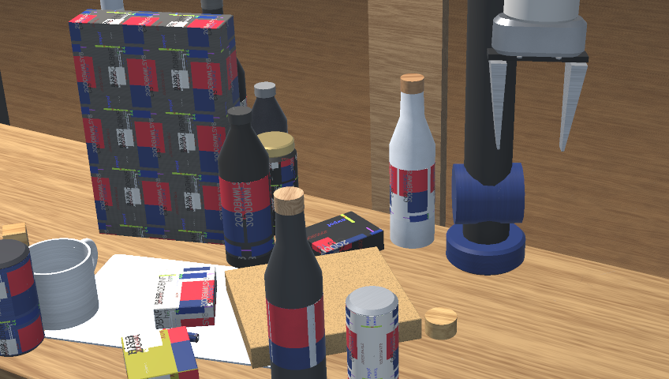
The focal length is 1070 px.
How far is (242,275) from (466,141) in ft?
1.057

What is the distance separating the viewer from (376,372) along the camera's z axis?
1.074m

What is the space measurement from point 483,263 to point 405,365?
216 millimetres

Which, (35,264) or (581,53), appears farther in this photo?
(35,264)

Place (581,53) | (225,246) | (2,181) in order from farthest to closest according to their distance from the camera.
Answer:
(2,181)
(225,246)
(581,53)

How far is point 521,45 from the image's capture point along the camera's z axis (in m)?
0.929

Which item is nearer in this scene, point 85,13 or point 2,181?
point 85,13

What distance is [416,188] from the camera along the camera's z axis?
4.546ft

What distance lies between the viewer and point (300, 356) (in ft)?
3.638

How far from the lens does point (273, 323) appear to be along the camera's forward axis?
43.38 inches

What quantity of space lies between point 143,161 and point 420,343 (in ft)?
1.496

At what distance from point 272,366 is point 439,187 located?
1.873 m

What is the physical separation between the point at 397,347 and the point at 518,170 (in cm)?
35.1

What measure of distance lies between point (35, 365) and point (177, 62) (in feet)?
1.337

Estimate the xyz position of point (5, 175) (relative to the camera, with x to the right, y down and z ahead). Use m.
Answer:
(-0.517, -0.022, 1.675)

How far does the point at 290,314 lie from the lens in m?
1.086

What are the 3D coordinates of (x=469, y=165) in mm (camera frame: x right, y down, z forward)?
(168, -30, 1324)

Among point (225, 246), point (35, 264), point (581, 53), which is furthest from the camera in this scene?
point (225, 246)

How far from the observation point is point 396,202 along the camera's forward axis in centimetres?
140.5

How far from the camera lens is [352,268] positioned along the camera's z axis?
1324 mm

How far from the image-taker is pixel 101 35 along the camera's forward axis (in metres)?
1.354

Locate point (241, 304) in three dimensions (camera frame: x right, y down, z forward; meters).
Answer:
(-0.109, 0.135, 1.257)

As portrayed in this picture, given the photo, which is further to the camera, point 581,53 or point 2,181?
point 2,181
